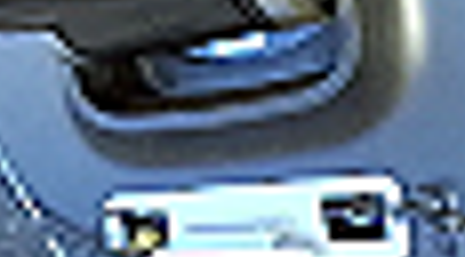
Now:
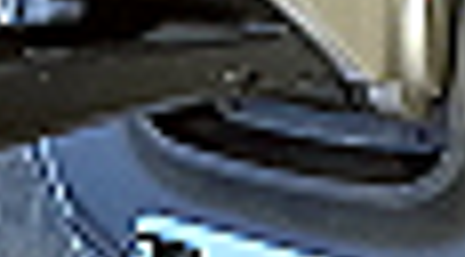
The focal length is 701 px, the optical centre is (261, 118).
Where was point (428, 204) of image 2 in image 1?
[344, 92]
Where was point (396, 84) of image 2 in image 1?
out of view
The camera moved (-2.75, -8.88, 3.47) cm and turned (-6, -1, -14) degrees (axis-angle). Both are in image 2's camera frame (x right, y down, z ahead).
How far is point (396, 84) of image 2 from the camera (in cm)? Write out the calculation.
In image 1: out of view, so can't triangulate
Estimated depth ≈ 32.5 cm
